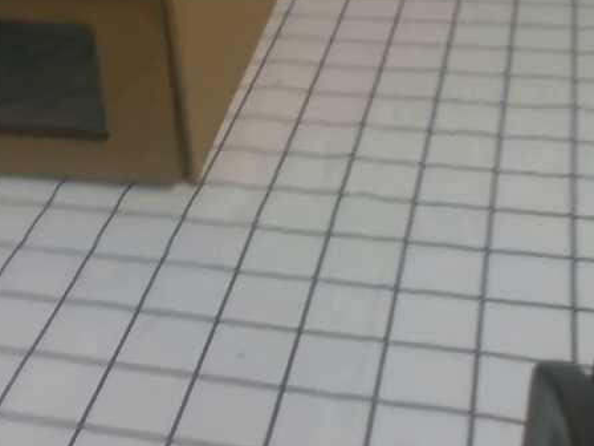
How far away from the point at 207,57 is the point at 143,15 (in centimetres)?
7.6

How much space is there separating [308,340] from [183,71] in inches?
7.09

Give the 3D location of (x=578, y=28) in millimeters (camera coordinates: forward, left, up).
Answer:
(667, -227, 156)

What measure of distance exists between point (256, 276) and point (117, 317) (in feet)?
0.274

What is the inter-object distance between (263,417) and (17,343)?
0.150 m

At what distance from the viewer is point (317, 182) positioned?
53.4cm

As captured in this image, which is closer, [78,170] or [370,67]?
[78,170]

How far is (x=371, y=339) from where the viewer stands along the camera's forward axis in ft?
1.405

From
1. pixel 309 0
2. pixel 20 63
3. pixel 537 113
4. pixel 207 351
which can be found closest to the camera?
pixel 207 351

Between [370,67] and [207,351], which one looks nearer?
[207,351]

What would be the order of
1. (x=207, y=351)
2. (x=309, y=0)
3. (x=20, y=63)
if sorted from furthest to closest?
(x=309, y=0) → (x=20, y=63) → (x=207, y=351)

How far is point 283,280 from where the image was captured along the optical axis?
466mm

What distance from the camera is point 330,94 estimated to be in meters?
0.615

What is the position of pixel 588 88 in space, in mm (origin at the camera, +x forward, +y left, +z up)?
(601, -212, 98)

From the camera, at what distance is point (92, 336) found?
0.442 metres

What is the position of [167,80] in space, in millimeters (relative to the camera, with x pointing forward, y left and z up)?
(484, 77, 85)

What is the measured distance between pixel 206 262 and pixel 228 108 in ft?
0.535

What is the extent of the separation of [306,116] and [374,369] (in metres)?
0.241

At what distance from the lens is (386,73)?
634 millimetres

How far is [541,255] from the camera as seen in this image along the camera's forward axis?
1.543 ft

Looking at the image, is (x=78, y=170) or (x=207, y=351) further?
(x=78, y=170)

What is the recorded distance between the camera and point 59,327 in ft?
1.472

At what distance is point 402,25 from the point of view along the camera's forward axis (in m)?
0.691
